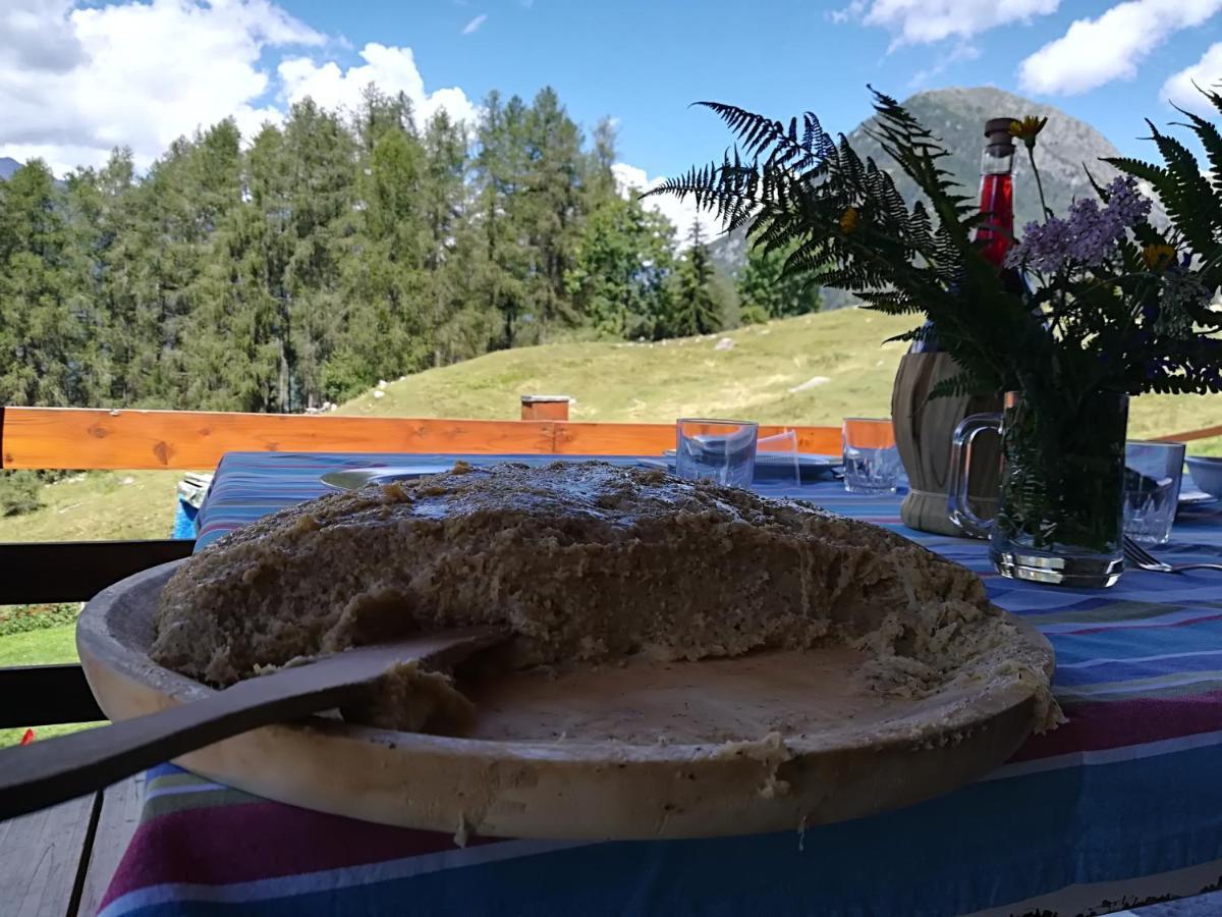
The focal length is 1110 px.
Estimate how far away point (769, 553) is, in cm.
66.4
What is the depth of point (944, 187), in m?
0.925
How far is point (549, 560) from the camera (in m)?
0.610
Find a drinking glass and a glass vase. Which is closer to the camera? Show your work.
Drinking glass: at (1151, 489), depth ≈ 106.0 cm
Glass vase: at (1052, 489), depth ≈ 82.8 cm
Depths: 82.8 < 106.0
Closer: glass vase
